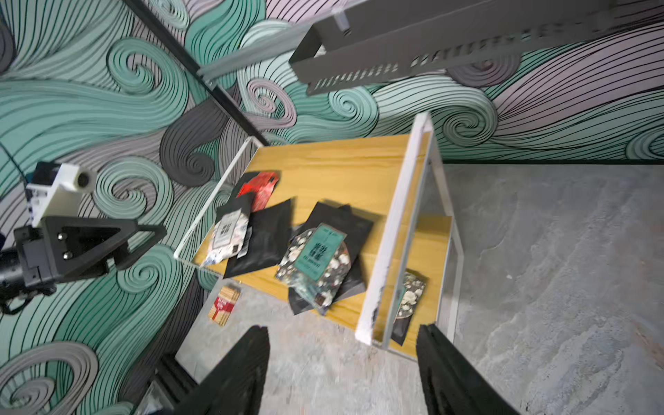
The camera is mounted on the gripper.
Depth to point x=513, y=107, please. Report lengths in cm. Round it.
47cm.
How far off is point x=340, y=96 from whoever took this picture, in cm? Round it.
61cm.
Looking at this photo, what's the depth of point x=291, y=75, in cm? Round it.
62cm.
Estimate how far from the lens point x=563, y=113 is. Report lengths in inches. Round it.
17in.
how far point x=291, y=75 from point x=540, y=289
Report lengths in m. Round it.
0.69m.
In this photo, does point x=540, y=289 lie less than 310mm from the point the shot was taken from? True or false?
False.
